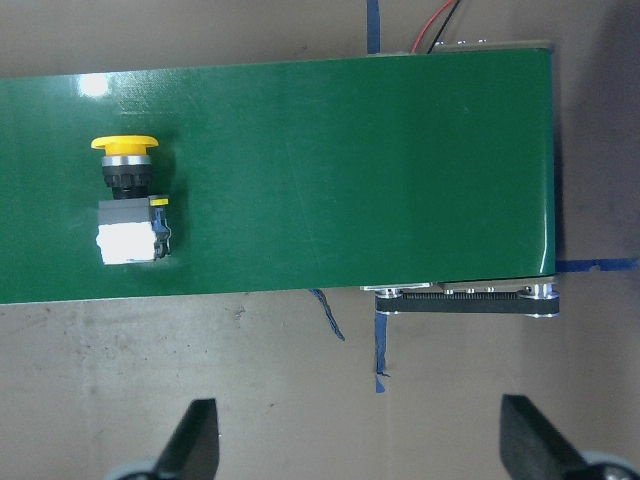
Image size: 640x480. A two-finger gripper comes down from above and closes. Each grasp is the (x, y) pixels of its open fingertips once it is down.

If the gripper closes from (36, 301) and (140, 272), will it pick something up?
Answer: No

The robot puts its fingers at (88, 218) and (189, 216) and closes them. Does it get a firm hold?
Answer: Yes

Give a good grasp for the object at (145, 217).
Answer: [[95, 213], [177, 195]]

